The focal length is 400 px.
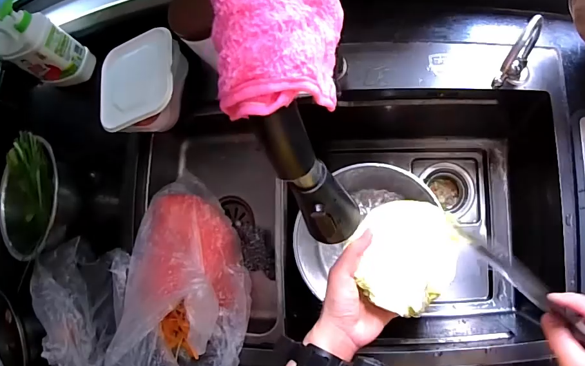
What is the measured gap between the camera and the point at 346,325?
39.0 cm

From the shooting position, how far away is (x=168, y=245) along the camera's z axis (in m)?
0.502

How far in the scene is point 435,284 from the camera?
40.3 cm

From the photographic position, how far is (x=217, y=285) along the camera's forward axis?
1.696 feet

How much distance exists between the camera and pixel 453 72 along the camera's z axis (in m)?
0.502

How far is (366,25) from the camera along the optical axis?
0.541 metres

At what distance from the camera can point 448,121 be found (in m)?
0.770

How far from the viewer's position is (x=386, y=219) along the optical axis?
0.435m

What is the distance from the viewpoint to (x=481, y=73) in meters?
0.486
